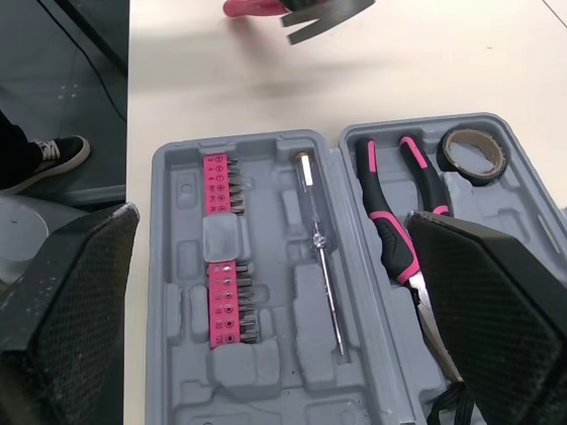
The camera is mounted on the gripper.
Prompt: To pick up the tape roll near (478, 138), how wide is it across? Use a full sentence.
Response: A grasp on the tape roll near (478, 138) requires a jaw opening of about 1.7in.

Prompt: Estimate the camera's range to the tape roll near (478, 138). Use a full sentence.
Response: The camera is separated from the tape roll near (478, 138) by 10.6in.

